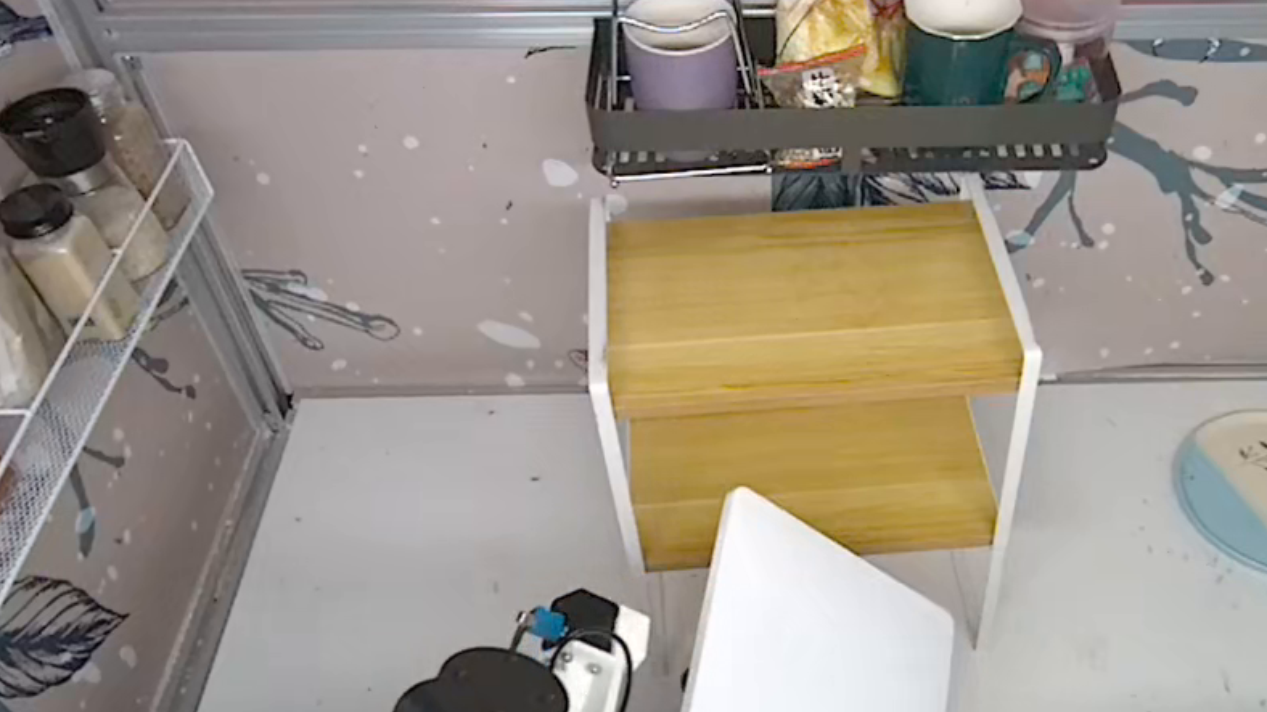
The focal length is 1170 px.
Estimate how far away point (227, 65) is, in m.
1.009
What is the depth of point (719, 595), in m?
0.685
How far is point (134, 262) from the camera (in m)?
0.855
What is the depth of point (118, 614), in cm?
100.6
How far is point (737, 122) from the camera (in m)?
0.868
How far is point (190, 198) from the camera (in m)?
0.934
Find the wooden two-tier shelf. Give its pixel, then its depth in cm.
(862, 367), 78.4 cm
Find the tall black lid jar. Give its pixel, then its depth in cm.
(57, 135), 78.9 cm
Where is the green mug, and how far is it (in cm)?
(962, 44), 82.2 cm
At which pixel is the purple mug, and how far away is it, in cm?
(679, 40), 82.2 cm
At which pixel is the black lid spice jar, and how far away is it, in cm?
(57, 249), 77.3 cm
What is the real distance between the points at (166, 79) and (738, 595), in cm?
71.6
